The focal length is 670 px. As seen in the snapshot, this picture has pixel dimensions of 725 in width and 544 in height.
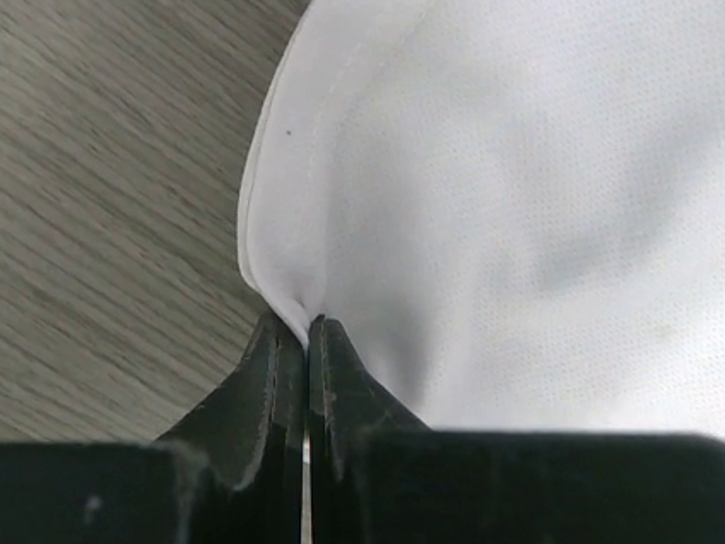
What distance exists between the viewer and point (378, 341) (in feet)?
0.507

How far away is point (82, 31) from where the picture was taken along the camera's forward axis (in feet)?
0.418

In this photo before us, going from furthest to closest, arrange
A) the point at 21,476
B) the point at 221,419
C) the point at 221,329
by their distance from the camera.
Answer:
the point at 221,329
the point at 221,419
the point at 21,476

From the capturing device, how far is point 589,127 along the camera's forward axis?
0.146 metres

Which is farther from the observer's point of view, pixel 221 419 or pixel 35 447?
pixel 221 419

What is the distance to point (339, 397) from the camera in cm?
9.6

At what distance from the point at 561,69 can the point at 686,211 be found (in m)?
0.044

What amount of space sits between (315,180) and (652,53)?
0.076 m

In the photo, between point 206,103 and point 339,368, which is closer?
point 339,368

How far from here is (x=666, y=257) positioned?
157mm

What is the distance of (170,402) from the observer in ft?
0.509

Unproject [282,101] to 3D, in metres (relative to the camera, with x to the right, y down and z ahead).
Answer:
(-0.016, -0.035, 0.136)

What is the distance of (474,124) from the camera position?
142 mm

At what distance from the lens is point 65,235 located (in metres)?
0.140

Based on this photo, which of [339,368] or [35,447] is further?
[339,368]

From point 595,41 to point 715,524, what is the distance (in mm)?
127

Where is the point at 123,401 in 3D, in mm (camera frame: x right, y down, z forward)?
(-56, 30, 153)

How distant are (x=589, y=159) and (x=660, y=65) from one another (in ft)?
0.079

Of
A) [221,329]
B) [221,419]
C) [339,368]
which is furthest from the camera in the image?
[221,329]

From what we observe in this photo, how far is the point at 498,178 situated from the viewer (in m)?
0.147

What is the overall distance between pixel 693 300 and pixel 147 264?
0.126 m

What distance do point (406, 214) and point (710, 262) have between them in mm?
72

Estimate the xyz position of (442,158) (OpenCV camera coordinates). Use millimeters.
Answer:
(17, -24, 143)
